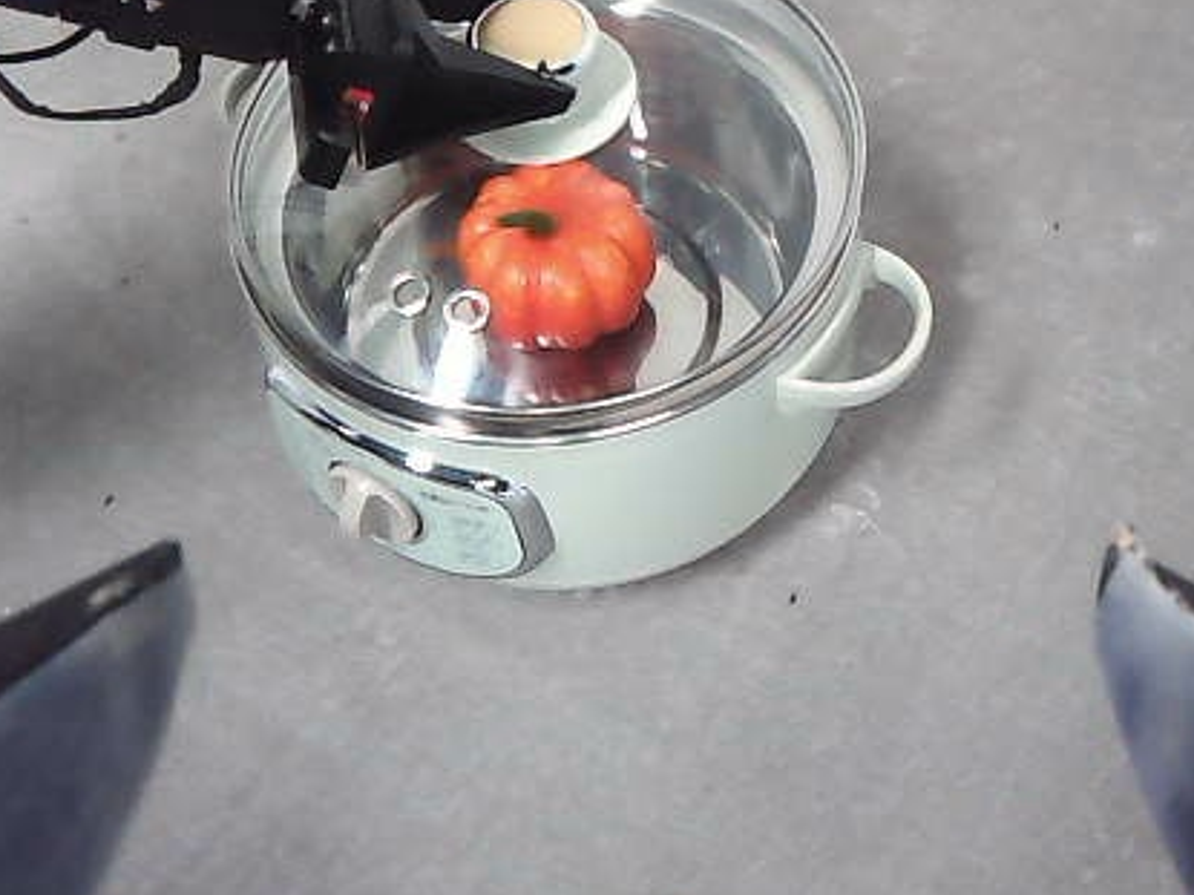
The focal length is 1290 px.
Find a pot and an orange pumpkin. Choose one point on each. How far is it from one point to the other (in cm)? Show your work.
Pot: pixel (490, 459), depth ≈ 43.0 cm
Orange pumpkin: pixel (553, 243), depth ≈ 50.8 cm
Difference across the image ≈ 7.8 cm
Depth difference = 50.8 - 43.0 = 7.8 cm
Total distance = √(difference across the image² + depth difference²) = √(7.8² + 7.8²) = 11.0 cm
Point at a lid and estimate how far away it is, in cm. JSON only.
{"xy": [732, 136], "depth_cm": 55.3}
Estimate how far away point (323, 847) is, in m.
0.479
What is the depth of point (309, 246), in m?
0.529
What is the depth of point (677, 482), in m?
0.458
